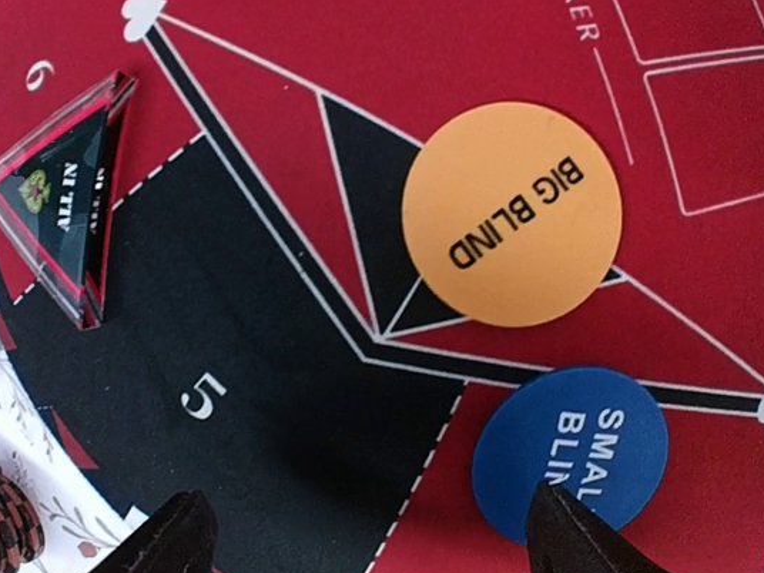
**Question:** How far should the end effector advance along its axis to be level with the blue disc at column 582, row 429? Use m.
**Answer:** The blue disc at column 582, row 429: 0.012 metres.

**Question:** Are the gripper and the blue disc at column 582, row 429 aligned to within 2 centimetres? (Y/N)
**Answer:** N

